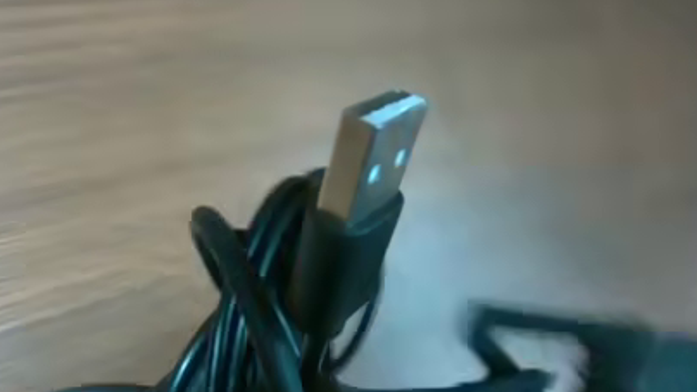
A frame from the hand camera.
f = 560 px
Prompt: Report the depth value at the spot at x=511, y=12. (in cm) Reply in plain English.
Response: The spot at x=511, y=12 lies at roughly 46.3 cm from the camera.

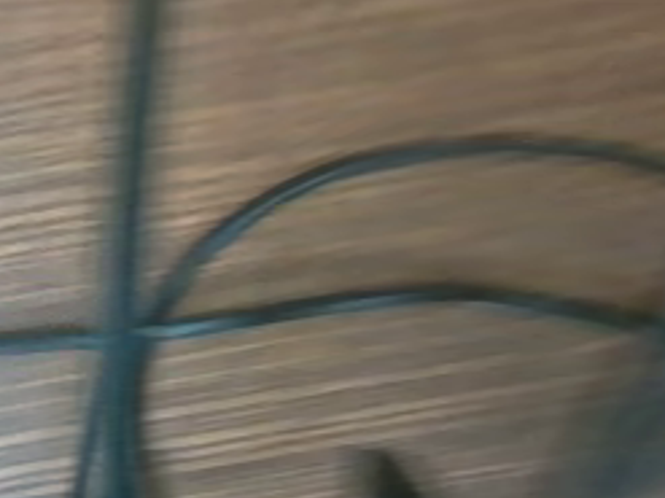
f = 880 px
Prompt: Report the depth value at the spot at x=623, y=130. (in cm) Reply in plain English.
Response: The spot at x=623, y=130 lies at roughly 17.6 cm from the camera.

